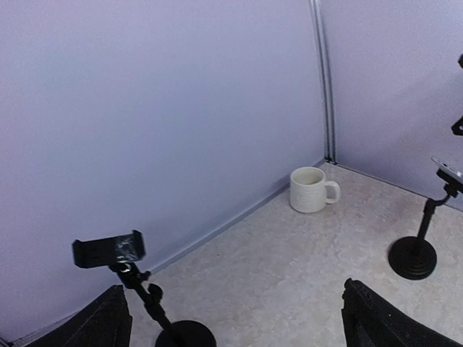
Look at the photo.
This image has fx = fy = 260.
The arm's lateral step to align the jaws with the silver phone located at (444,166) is 14.0 in to the right.
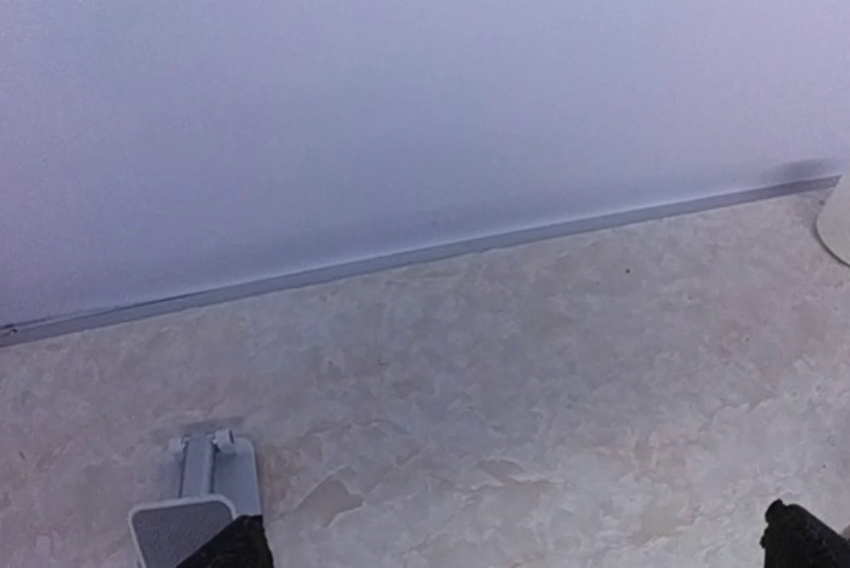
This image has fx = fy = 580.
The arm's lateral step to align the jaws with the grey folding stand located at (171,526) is 7.1 in to the left.
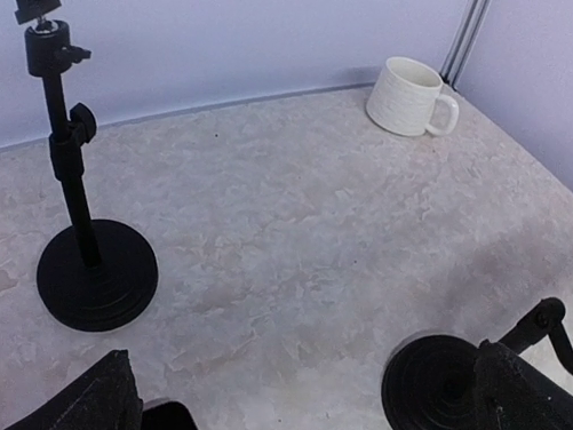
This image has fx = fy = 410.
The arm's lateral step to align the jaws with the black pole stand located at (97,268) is 6.8 in to the left.
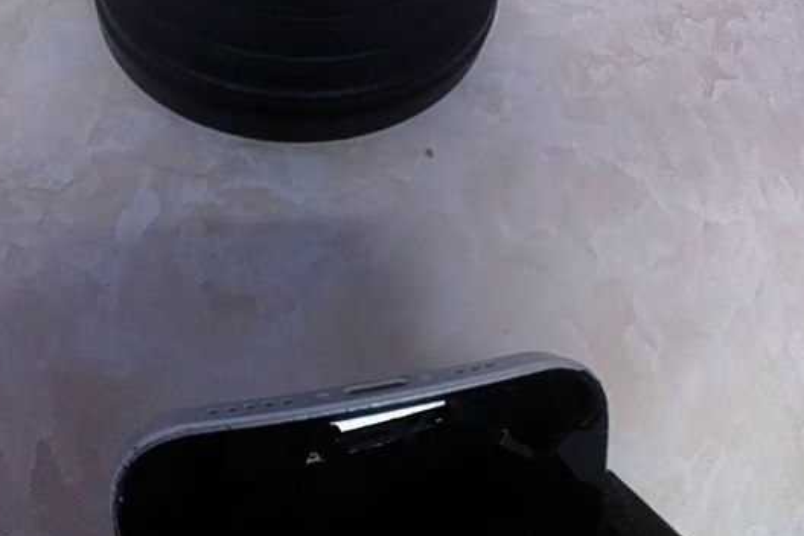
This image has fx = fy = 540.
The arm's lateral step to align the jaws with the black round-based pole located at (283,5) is 1.0 in to the left.
